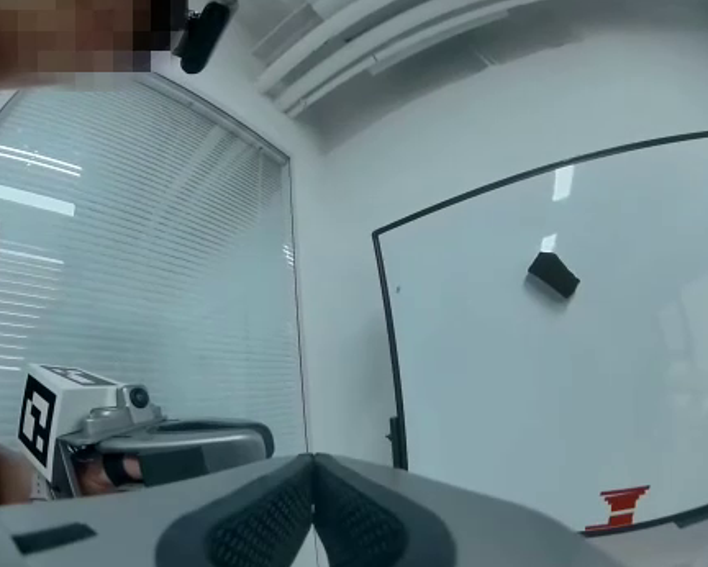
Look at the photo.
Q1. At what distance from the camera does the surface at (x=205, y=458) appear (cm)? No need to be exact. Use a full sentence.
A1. The surface at (x=205, y=458) has a depth from the camera of 10 cm.

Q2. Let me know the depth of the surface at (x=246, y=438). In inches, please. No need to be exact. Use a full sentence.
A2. The depth of the surface at (x=246, y=438) is 5 in.

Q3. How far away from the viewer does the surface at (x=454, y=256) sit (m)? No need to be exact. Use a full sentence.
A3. The surface at (x=454, y=256) appears at a camera distance of 0.67 m.

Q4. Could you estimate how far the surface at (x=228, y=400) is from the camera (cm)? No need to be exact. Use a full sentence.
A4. Along the camera's viewing axis, the surface at (x=228, y=400) is 60 cm out.

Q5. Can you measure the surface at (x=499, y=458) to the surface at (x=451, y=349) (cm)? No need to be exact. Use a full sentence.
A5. The distance of the surface at (x=499, y=458) from the surface at (x=451, y=349) is about 29 cm.

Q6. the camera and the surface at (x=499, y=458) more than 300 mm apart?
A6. Yes

